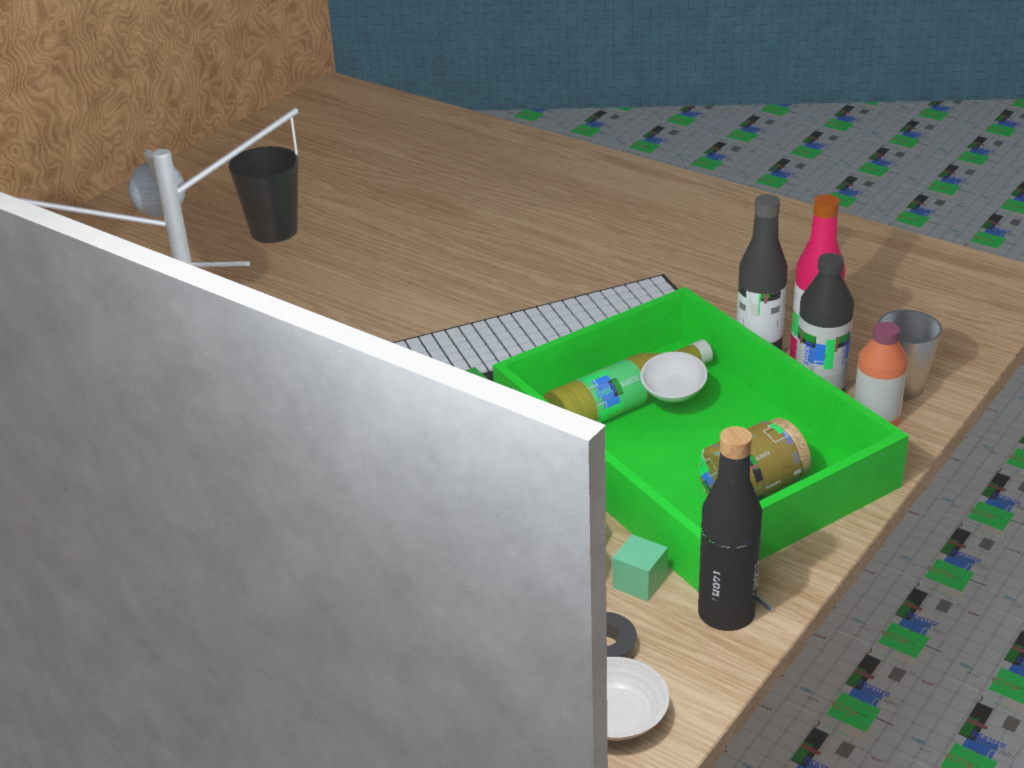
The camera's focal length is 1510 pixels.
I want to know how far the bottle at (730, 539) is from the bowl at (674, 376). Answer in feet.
1.3
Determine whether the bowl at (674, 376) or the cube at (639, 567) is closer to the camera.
cube
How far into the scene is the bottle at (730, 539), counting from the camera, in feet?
4.9
